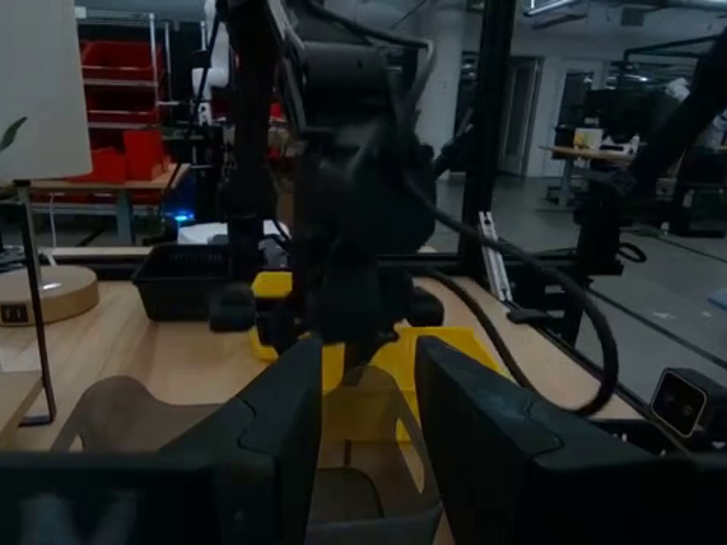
Prompt: How far off is the spot at x=100, y=77 from whoever took this picture?
Response: about 4.32 m

Prompt: How far off is the spot at x=256, y=347 from whoever took this picture?
Response: about 0.53 m

Prompt: How far off is the spot at x=102, y=55 from whoever took this picture?
Response: about 4.33 m

Prompt: How far off is the spot at x=100, y=171 from whoever took this picture?
Response: about 2.25 m

Prompt: How far off is the spot at x=90, y=435 from whoever took this picture?
Response: about 0.28 m

Prompt: How far off is the spot at x=243, y=374 from whoever took this picture?
Response: about 0.49 m

Prompt: the camera and the spot at x=573, y=56 less than 2.3 m apart? Write 1 for yes and 0 for no.
Response: 0

Prompt: I'm wondering how far the spot at x=256, y=347 is from the spot at x=243, y=374.
Response: about 0.04 m

